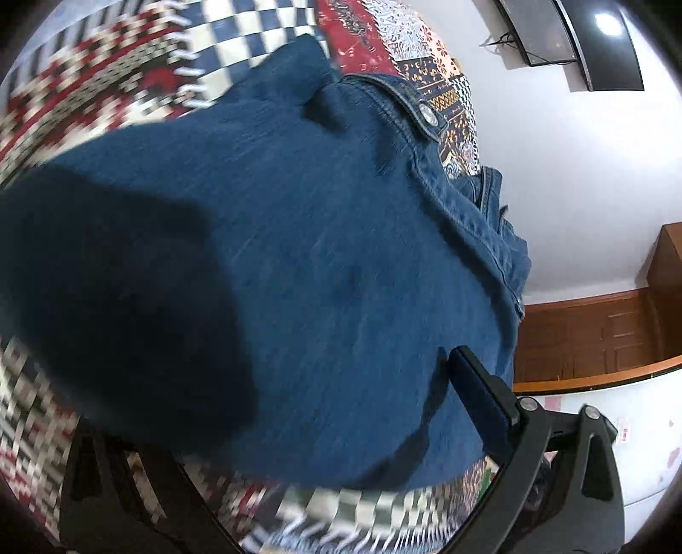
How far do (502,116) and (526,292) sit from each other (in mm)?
1609

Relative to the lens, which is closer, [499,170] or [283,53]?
[283,53]

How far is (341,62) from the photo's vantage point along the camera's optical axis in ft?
0.457

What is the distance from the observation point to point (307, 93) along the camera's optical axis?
0.111 meters

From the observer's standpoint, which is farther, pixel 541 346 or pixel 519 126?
pixel 541 346

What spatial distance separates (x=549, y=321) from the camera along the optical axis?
1719 millimetres

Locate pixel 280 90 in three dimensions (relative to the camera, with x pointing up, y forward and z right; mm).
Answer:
(88, 100, -29)

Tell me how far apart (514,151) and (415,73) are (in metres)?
1.228

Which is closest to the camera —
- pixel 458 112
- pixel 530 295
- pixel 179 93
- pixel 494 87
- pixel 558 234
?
pixel 179 93

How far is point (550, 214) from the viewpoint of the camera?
129.4 cm

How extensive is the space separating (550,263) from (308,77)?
7.308ft

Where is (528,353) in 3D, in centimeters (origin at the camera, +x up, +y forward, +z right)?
(-65.2, 167.3, 152.4)

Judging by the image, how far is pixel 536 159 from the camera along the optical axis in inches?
42.32

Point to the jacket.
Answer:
(323, 255)

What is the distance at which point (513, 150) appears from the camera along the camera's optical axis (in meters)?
1.111

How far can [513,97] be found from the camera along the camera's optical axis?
2.880 feet

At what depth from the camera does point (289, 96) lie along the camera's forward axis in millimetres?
104

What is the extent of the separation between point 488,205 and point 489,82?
1242 millimetres
